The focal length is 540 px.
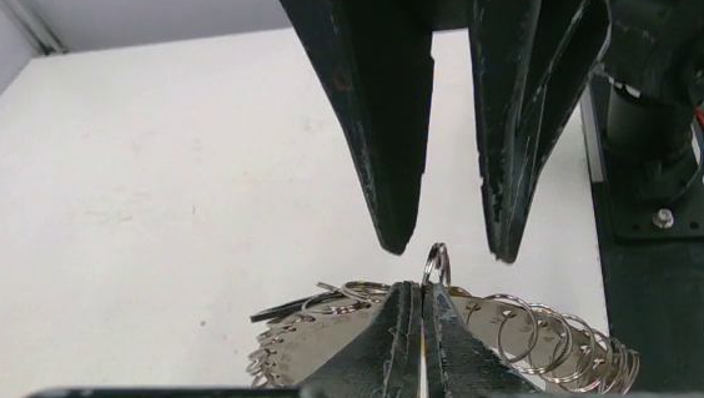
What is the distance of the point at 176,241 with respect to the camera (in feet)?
1.594

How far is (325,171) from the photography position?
0.495 m

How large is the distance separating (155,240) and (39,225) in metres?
0.137

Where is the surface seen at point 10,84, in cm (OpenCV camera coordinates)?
(-43.2, -14.5, 76.5)

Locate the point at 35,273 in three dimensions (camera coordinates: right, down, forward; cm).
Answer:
(-27.2, 6.6, 50.7)

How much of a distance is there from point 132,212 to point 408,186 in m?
0.423

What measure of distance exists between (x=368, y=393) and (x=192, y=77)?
633 mm

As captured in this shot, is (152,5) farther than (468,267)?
Yes

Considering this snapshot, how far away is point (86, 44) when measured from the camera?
80.5 centimetres

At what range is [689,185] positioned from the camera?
0.348 m

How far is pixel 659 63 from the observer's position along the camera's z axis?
308 mm

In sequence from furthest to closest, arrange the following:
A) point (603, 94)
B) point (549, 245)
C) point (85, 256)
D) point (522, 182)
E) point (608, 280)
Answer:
point (85, 256) → point (603, 94) → point (549, 245) → point (608, 280) → point (522, 182)

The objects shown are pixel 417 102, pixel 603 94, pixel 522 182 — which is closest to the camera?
pixel 522 182

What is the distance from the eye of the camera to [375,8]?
144mm

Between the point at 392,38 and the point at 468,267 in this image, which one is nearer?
the point at 392,38

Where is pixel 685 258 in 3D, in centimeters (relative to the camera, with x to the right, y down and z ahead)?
(22.8, 4.0, 34.0)

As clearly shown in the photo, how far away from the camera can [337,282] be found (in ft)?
1.341

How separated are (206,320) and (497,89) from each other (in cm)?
34.9

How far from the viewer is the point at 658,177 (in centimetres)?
37.9

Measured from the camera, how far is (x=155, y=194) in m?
0.535

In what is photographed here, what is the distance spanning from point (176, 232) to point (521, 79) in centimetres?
41.9

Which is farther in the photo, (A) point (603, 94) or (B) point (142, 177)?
(B) point (142, 177)

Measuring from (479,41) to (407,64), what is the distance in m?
0.043
